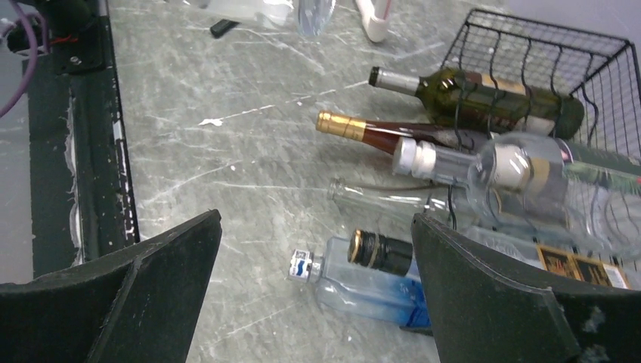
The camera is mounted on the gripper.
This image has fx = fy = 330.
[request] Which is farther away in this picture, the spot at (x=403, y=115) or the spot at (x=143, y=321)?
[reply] The spot at (x=403, y=115)
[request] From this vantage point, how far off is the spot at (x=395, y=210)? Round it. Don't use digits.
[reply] Forty centimetres
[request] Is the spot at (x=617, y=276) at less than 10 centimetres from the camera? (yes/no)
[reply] No
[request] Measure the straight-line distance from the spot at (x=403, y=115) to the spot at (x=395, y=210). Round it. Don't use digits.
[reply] Eighteen centimetres
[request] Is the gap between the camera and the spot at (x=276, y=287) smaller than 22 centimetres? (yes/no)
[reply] No
